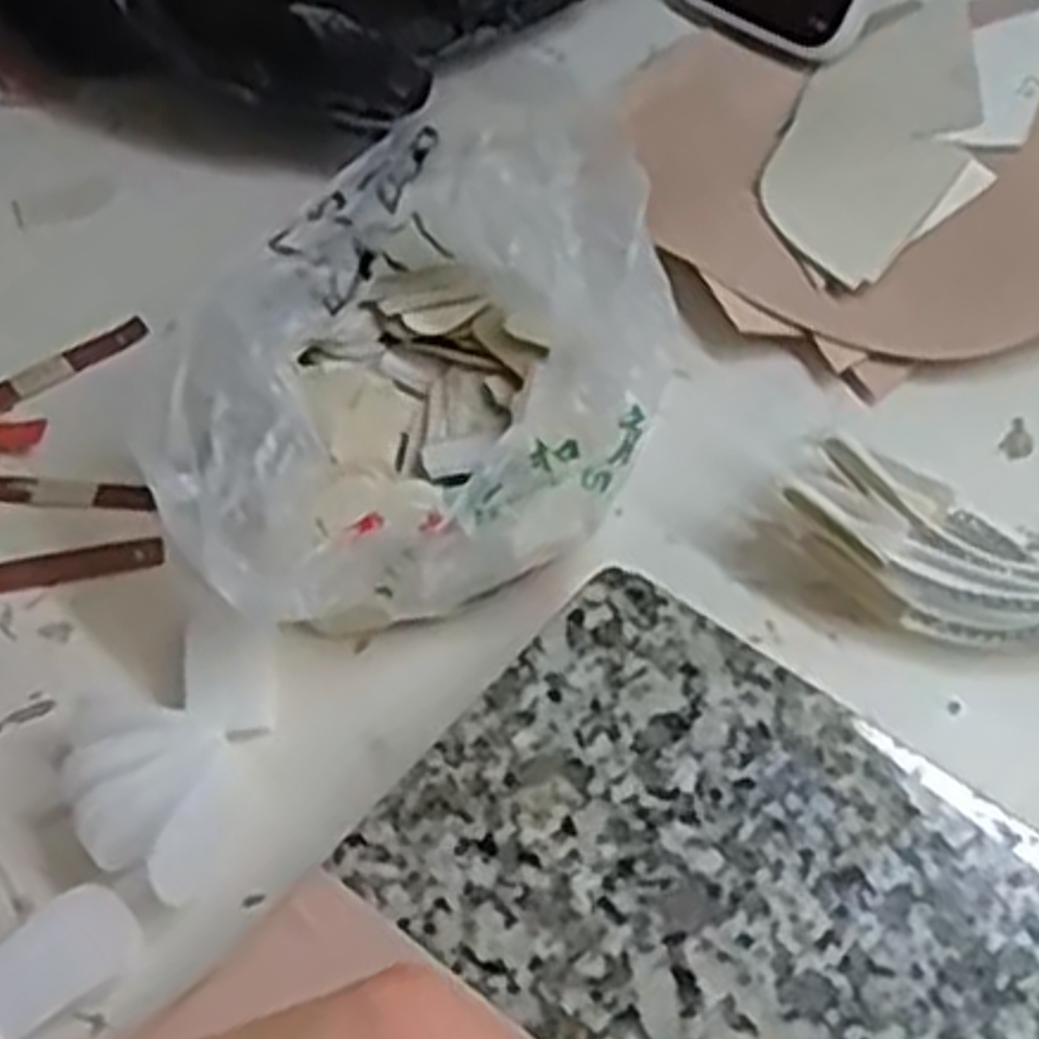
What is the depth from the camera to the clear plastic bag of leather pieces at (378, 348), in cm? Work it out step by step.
Edges: (199, 580), (638, 165)
Physical size across the line of sight ≈ 18.5 cm
Size in the image = √((638 − 199)² + (580 − 165)²) = 604 px
Focal length ≈ 1550 px
Distance from the camera = focal length × physical size ÷ size in the image = 1550 × 18.5 ÷ 604 = 47.5 cm
